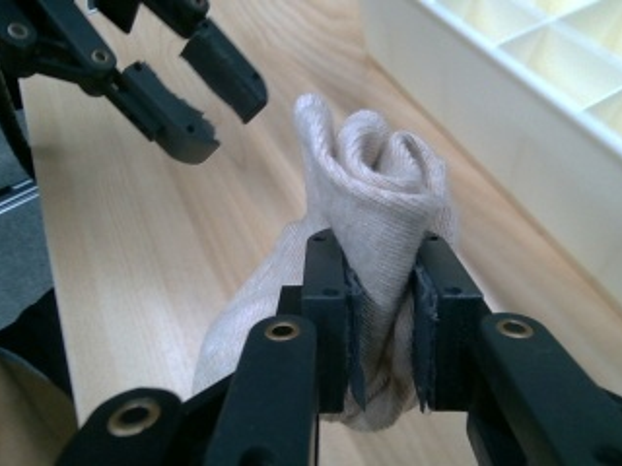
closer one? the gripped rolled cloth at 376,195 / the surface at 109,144 The gripped rolled cloth at 376,195
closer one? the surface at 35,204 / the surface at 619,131 The surface at 619,131
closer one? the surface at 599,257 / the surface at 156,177 The surface at 599,257
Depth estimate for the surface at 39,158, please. 30.8 centimeters
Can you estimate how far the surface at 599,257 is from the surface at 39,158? 34.6 centimeters
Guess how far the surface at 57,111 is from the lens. 33.6 centimeters
